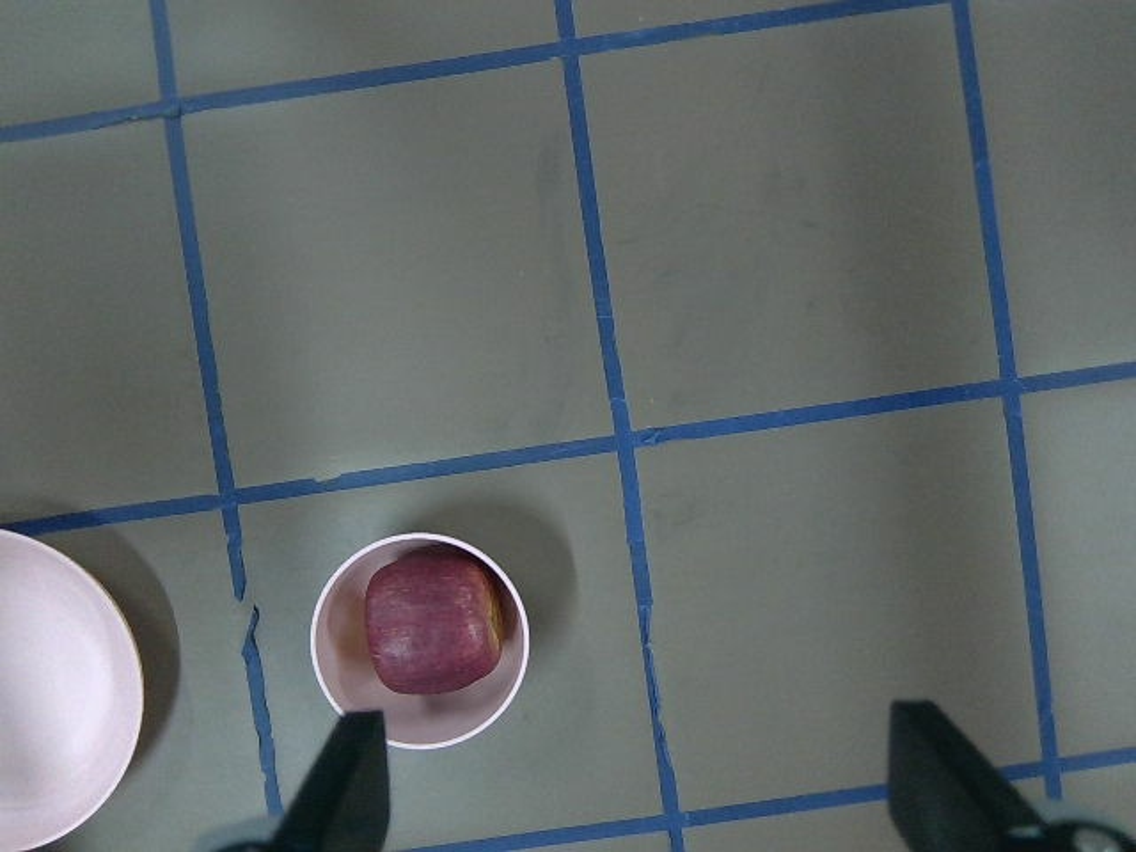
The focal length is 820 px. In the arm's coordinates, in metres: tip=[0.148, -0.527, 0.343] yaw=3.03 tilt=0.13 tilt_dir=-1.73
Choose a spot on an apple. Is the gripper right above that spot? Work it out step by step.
Apple: at (428, 618)
Where the gripper would land: (594, 536)
Offset right in the image ~ -0.091 m
Offset up in the image ~ -0.034 m
Image right, in the arm's axes = (cos(yaw), sin(yaw)) = (cos(3.03), sin(3.03)) = (-0.994, 0.111)
Image up, in the arm's axes = (-sin(yaw), cos(yaw)) = (-0.111, -0.994)
Move = offset right * image right + offset up * image up = -0.091 * (-0.994, 0.111) + (-0.034) * (-0.111, -0.994) = (0.094, 0.024) m
New position = tip + move = (0.148, -0.527) + (0.094, 0.024) = (0.242, -0.503) m
Length of the move = sqrt(0.094**2 + 0.024**2) = 0.097 m
Lined up (within 0.02 m)? 0.097 >= 0.02, so no
